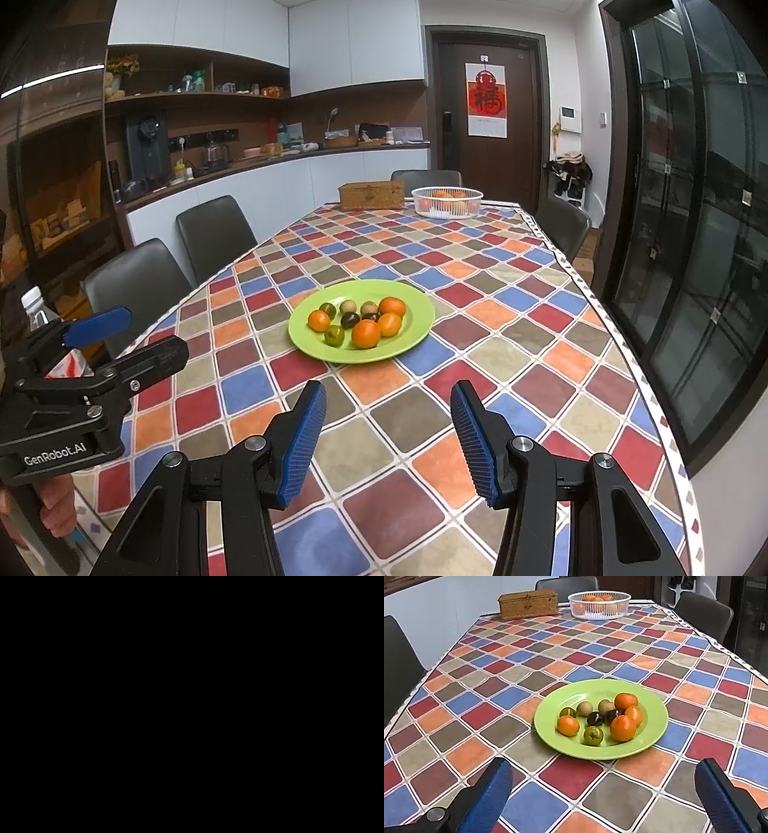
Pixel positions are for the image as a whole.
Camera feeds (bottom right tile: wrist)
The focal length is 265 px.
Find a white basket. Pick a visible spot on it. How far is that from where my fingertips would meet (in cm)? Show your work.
Where the fingertips would meet: at (602, 758), depth ≈ 13.1 cm
White basket: at (600, 610), depth ≈ 98.8 cm
Forward = object depth - fingertip depth = 98.8 - 13.1 = 85.7 cm
Right of the fingertips ≈ -1.1 cm
Down from the fingertips ≈ -33.8 cm
Total distance = √(forward² + right² + down²) = √(85.7² + (-1.1)² + (-33.8)²) = 92.1 cm
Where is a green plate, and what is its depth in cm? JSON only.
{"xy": [650, 737], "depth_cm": 38.1}
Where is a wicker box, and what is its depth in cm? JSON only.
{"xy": [528, 605], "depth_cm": 103.8}
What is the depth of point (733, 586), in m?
1.816
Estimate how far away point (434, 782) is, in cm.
31.4
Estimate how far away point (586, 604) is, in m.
0.947
